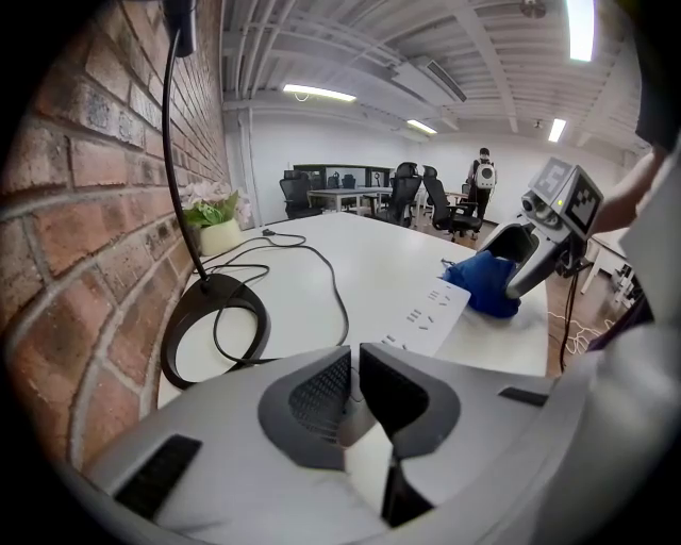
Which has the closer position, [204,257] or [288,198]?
[204,257]

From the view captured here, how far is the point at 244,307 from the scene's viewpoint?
0.193 metres

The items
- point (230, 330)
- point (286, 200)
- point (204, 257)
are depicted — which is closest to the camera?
point (230, 330)

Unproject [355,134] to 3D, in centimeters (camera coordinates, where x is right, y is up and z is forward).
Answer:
(5.1, 331.6, 337.7)

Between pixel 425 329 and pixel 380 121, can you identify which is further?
pixel 380 121

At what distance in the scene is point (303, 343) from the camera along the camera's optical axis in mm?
153

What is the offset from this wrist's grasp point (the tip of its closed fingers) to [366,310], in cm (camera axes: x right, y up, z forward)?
(0.8, -0.1, 8.5)

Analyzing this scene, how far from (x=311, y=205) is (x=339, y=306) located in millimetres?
3088

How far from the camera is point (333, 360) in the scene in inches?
3.24

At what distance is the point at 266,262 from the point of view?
313 mm

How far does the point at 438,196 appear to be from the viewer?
184.2cm

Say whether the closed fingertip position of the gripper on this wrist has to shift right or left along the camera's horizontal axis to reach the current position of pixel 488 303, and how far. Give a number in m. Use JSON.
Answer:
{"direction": "right", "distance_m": 0.169}

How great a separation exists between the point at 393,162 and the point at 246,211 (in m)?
5.019

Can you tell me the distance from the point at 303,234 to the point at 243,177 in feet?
11.076

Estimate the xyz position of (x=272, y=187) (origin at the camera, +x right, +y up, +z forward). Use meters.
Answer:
(-1.694, 1.647, 2.967)

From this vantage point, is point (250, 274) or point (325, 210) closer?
point (250, 274)

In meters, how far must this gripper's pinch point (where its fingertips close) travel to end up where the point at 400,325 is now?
0.040

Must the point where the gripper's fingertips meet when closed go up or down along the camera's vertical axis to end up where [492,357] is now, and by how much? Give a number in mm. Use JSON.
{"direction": "down", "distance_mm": 41}

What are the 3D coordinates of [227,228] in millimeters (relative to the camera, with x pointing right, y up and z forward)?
(-344, 103, 364)

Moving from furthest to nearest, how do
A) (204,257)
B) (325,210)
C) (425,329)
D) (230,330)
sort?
1. (325,210)
2. (204,257)
3. (230,330)
4. (425,329)

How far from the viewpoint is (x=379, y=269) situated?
0.280 meters

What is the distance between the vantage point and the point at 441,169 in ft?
13.038

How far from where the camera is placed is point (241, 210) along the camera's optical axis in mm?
407

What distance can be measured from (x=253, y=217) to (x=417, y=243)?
355.2cm

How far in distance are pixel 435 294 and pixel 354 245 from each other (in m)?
0.246

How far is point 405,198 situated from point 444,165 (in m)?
3.611

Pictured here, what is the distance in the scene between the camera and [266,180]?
283.8 centimetres
